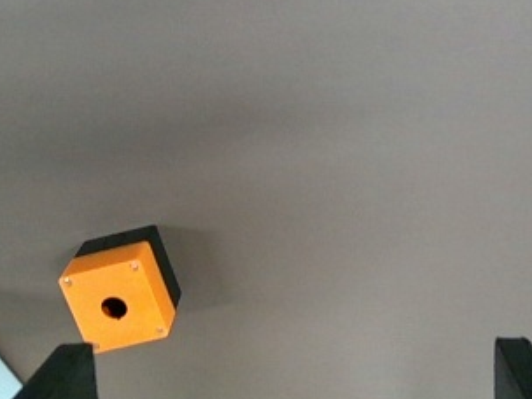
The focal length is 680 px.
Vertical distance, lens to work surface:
55.8cm
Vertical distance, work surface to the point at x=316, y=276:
0.0cm
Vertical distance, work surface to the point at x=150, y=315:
6.1cm
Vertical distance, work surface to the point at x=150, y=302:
6.2cm
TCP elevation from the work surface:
41.9cm
